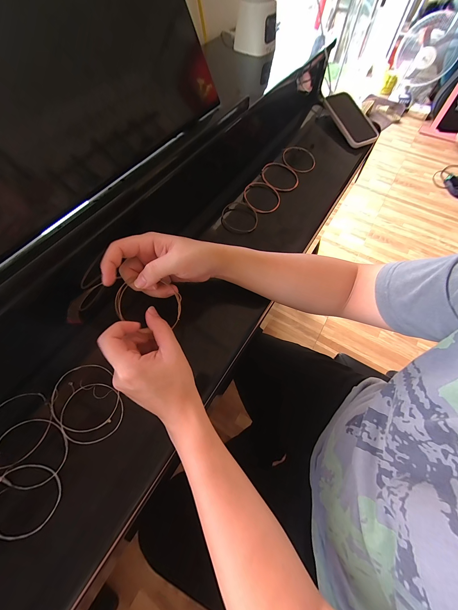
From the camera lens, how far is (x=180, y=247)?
0.839ft

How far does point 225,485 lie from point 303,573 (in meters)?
0.120

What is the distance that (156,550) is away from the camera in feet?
1.488

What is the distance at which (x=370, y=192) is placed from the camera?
59.66 inches

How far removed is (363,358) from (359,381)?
2.278ft

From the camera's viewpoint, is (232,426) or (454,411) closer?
(454,411)

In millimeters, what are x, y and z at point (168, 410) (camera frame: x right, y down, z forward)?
(-65, 113, 257)

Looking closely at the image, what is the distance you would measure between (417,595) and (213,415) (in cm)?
84.9

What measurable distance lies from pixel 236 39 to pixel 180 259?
52.2 centimetres

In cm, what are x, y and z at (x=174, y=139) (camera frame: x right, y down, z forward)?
(-7.7, -23.7, 33.8)

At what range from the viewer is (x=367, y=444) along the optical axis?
0.988 ft

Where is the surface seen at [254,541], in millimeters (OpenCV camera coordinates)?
(24, 219, 224)

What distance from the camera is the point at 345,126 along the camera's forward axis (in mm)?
530

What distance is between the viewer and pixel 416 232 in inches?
54.95

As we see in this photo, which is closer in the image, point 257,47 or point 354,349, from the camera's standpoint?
point 257,47

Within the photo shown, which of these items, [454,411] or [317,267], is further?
[317,267]

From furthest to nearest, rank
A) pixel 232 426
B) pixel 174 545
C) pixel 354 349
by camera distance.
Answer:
pixel 354 349, pixel 232 426, pixel 174 545

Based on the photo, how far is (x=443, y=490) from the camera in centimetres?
20.2

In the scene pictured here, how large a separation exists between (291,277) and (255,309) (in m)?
0.095

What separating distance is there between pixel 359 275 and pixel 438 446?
0.211 metres

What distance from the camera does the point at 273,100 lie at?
21.74 inches

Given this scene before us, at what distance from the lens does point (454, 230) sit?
141.2 centimetres

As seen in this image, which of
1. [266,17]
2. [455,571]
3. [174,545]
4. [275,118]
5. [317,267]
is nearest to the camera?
[455,571]
